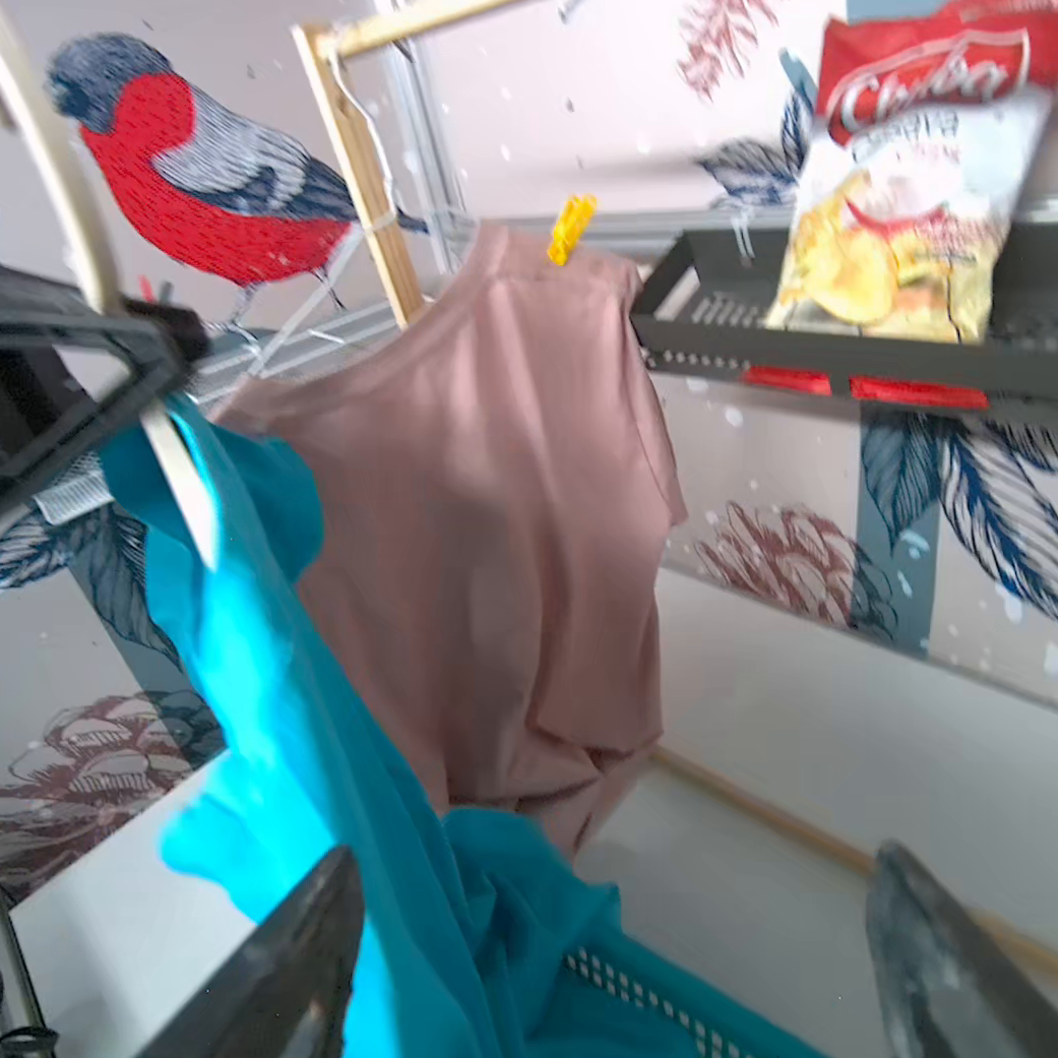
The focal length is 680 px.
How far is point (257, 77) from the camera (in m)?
0.735
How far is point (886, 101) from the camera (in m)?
0.506
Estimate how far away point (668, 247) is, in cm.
69.4
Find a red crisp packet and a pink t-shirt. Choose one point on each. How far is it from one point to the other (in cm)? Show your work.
Red crisp packet: at (933, 110), depth ≈ 46.6 cm
Pink t-shirt: at (486, 449), depth ≈ 54.3 cm
Difference in the image plane ≈ 38.2 cm
Depth difference = 54.3 − 46.6 = 7.7 cm
Straight-line distance = √(difference in the image plane² + depth difference²) = √(38.2² + 7.7²) = 39.0 cm
